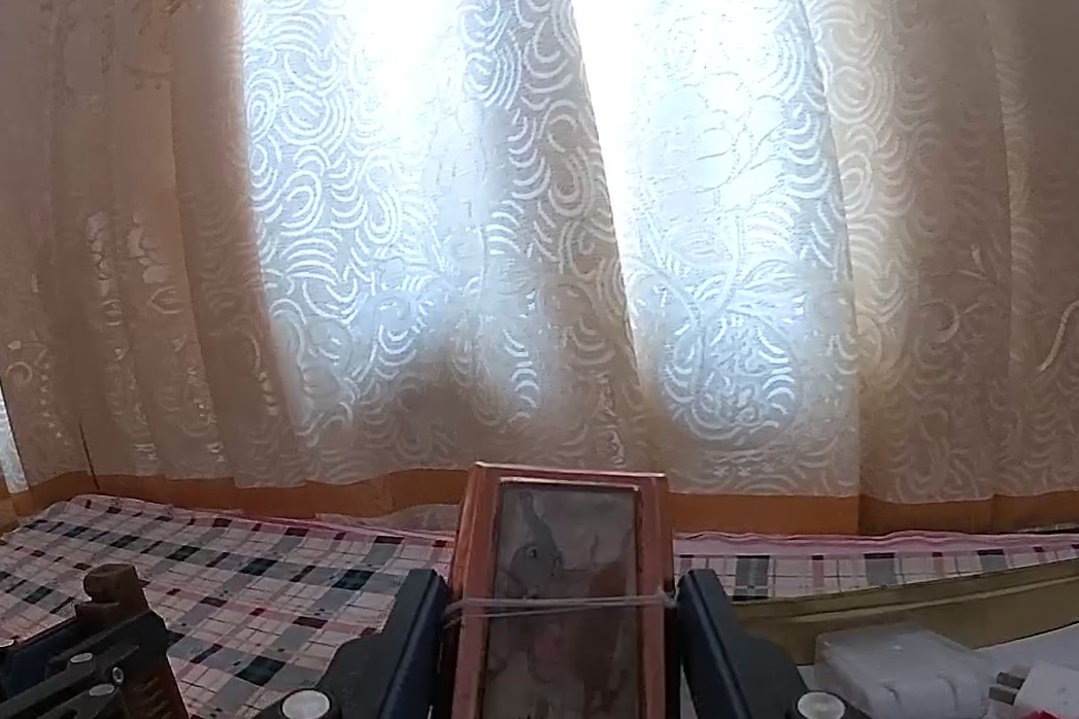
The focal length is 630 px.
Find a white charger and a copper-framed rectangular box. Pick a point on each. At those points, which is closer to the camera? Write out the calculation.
White charger: pixel (1054, 692), depth ~ 18.7 cm
Copper-framed rectangular box: pixel (557, 660), depth ~ 10.4 cm
Depths: 10.4 < 18.7
Closer to the camera: copper-framed rectangular box
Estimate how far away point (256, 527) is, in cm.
47.6
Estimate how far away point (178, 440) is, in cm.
51.5
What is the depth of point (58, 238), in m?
0.47
